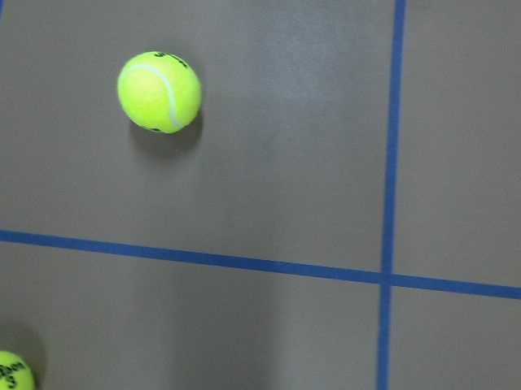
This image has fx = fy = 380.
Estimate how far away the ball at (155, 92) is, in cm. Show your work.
True size ≈ 6.8 cm
Edge pixels: (117, 92), (200, 92)
Size in the image = 200 − 117 = 83 px
Distance from the camera = focal length × true size ÷ size in the image = 380 × 6.8 ÷ 83 = 31.1 cm
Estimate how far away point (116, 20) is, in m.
0.373
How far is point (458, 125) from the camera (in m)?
0.347
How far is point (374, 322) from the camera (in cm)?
33.0
